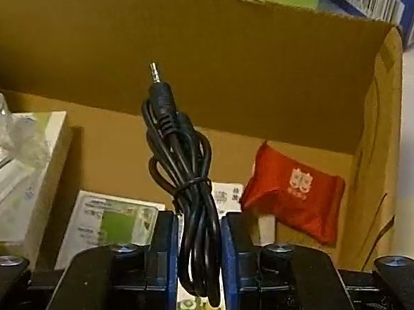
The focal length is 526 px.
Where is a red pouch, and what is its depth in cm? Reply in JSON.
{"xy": [294, 188], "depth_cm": 30.9}
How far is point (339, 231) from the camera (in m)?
0.31
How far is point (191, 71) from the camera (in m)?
0.32
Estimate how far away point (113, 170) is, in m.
0.35
